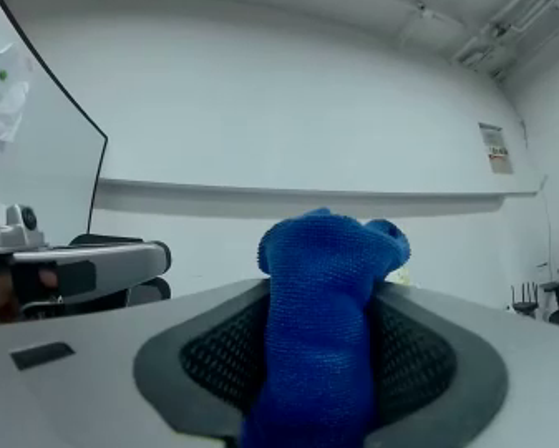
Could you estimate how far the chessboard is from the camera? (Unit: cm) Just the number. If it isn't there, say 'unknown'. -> unknown
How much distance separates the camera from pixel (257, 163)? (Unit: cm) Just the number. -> 147
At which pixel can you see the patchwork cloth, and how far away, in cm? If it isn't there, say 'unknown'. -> unknown
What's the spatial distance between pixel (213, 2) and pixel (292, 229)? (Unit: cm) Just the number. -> 245
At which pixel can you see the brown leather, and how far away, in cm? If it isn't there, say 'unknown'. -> unknown
